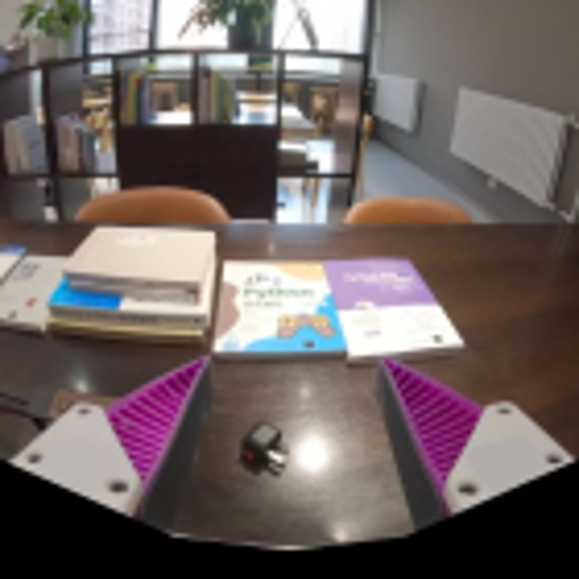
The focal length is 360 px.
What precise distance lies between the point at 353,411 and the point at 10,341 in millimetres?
548

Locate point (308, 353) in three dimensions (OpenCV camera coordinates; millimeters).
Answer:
(27, 95, 528)

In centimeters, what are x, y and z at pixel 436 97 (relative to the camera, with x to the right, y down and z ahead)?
(175.0, -218.1, 355.3)

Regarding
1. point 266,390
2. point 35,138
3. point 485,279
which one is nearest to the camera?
point 266,390

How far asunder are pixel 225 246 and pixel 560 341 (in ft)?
2.398

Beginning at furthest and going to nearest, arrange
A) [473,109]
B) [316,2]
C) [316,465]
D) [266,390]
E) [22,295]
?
[316,2], [473,109], [22,295], [266,390], [316,465]

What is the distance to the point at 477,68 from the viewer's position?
2689 millimetres

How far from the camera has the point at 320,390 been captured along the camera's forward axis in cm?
48.1

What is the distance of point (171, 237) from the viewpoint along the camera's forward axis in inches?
24.24

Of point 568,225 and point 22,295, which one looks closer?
point 22,295

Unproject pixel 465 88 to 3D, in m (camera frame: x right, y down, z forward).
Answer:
(1.796, -1.930, 2.909)

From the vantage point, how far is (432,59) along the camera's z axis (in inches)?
135.55

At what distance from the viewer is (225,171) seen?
1.573 m

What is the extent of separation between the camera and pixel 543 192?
216.0 centimetres

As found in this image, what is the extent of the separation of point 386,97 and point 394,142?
28.41 inches

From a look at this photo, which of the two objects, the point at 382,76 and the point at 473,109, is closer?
the point at 473,109

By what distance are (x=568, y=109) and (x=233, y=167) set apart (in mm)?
2393

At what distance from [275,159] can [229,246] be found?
91.6cm

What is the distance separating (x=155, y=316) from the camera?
0.516 m

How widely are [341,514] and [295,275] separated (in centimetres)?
45.3

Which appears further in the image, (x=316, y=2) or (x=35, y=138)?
(x=316, y=2)

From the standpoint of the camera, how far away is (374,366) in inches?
20.54

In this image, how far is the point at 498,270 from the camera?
75.0 centimetres
